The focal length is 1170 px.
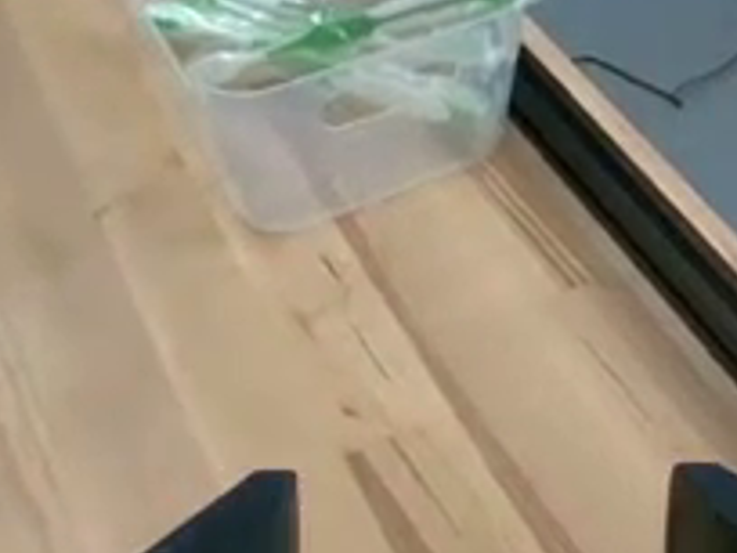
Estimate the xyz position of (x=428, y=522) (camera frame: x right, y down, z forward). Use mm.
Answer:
(20, 83, 391)

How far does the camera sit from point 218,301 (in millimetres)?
464

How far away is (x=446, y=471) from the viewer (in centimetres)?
40.4

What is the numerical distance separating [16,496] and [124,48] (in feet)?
0.837

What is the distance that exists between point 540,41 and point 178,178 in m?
0.183

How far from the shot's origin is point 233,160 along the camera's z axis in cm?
46.2

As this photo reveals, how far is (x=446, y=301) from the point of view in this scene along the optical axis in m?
0.456

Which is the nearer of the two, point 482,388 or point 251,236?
point 482,388

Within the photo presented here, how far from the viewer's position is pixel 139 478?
41.0 cm

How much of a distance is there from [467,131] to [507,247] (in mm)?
57

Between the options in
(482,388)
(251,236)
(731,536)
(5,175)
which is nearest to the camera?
(731,536)

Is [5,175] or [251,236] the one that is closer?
[251,236]

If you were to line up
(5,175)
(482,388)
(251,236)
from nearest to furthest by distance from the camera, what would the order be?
(482,388) → (251,236) → (5,175)

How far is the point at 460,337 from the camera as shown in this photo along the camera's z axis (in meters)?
0.443

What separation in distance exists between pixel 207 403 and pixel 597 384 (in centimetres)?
14.3

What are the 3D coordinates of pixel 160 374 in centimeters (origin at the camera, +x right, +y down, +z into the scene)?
(-7.8, 3.7, 44.2)

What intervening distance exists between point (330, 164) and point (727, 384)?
0.179 m

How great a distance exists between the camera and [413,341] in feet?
1.459

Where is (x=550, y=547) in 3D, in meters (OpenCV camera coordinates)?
(0.060, 0.090, 0.382)

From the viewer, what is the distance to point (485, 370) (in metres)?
0.433

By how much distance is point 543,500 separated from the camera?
0.393 meters

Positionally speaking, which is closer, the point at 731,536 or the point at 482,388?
the point at 731,536

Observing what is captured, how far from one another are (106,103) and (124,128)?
0.022 m
